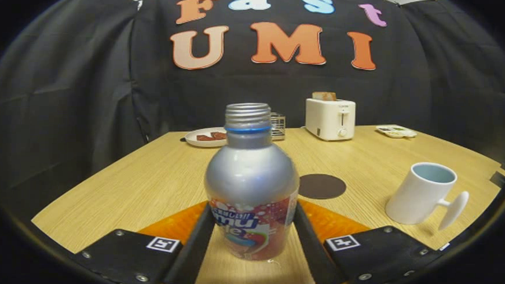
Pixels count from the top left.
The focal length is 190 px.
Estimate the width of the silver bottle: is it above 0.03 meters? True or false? true
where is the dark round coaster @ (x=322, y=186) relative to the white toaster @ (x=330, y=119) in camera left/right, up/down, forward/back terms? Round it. 0.13 meters to the left, 0.15 meters down, 0.25 meters back
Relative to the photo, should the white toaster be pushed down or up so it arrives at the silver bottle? down
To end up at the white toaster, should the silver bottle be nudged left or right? right
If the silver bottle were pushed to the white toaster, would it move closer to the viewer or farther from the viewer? farther
